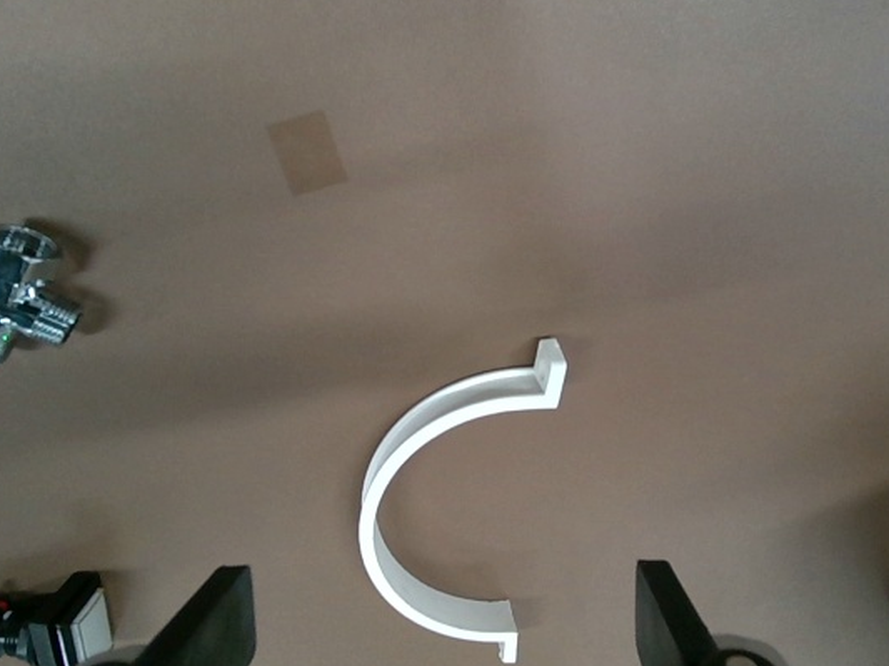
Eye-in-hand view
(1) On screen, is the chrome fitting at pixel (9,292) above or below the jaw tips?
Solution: above
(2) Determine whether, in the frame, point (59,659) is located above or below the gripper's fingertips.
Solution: below
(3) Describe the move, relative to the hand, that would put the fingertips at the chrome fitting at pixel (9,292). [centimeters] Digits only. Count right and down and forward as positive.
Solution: -17.7, -6.9, 9.2
